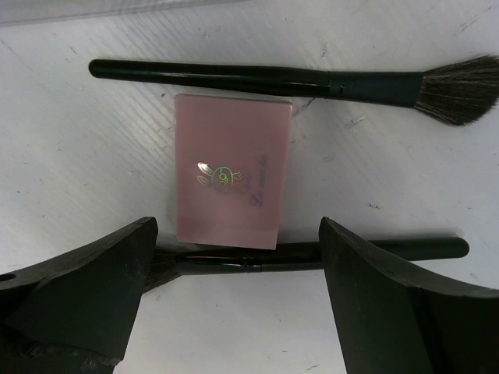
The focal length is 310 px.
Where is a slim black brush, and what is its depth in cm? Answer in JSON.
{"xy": [454, 93], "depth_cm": 13.1}
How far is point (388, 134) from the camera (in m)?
0.14
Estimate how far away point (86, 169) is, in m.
0.16
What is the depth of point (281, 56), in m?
0.13
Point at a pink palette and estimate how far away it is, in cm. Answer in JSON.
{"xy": [231, 140], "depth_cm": 13.9}
